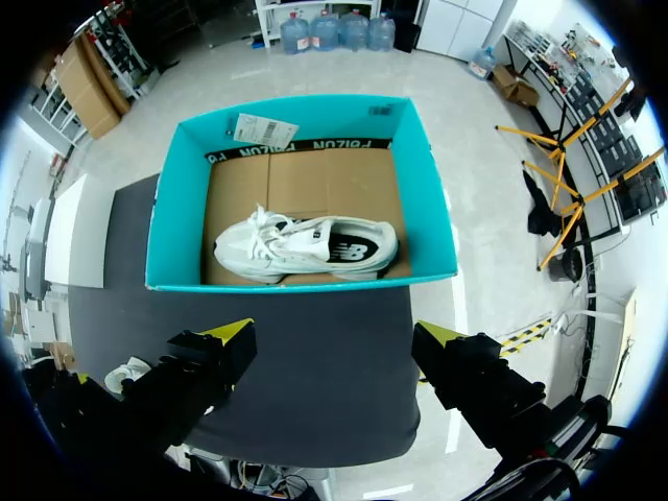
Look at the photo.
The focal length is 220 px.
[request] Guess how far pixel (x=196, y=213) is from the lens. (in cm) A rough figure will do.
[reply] about 36 cm
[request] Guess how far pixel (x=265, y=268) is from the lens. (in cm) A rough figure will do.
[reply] about 31 cm
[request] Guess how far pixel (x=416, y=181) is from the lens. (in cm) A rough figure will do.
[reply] about 32 cm
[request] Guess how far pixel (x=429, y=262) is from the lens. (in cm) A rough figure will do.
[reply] about 30 cm
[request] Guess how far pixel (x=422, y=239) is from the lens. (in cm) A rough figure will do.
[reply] about 32 cm
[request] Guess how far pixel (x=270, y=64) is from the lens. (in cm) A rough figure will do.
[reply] about 156 cm
